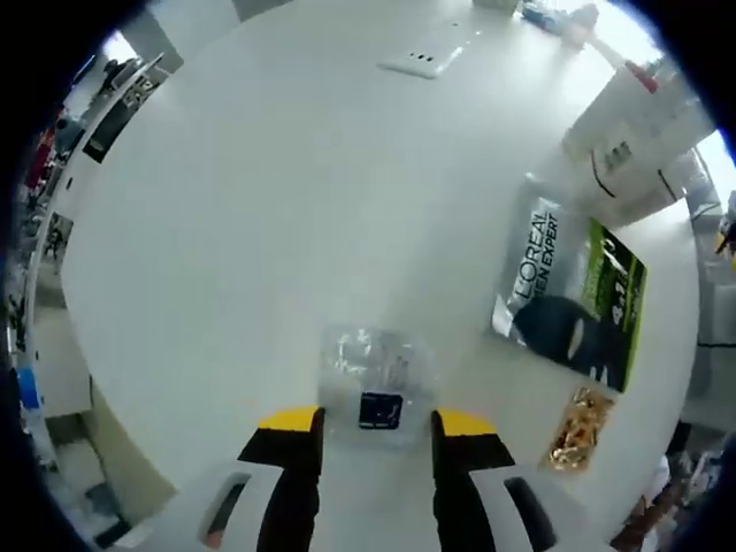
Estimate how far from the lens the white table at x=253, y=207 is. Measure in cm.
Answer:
Approximately 13.4 centimetres.
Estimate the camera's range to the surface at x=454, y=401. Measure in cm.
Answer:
Approximately 12.0 centimetres.
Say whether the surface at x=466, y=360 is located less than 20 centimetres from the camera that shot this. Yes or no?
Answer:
Yes.
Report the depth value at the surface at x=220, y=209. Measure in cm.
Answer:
Approximately 13.5 centimetres.
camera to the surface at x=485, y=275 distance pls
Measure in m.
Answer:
Approximately 0.127 metres.
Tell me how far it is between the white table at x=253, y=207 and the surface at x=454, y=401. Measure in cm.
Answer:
Approximately 16.8 centimetres.
